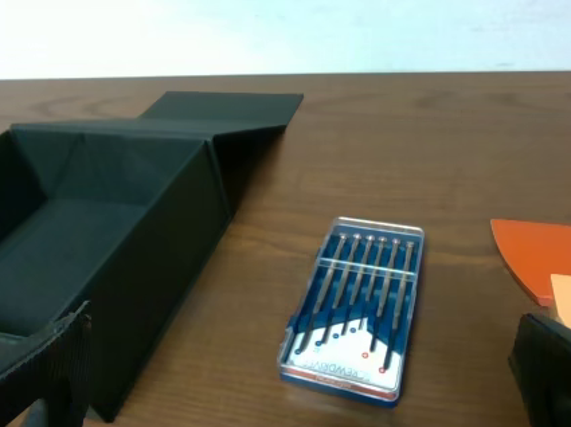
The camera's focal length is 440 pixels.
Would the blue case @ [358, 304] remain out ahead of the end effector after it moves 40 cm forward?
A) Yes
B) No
B
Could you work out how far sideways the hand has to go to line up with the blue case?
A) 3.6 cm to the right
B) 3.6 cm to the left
A
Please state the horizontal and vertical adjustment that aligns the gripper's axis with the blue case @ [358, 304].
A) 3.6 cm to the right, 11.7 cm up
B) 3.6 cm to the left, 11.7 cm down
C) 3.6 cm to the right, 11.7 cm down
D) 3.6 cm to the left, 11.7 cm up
C
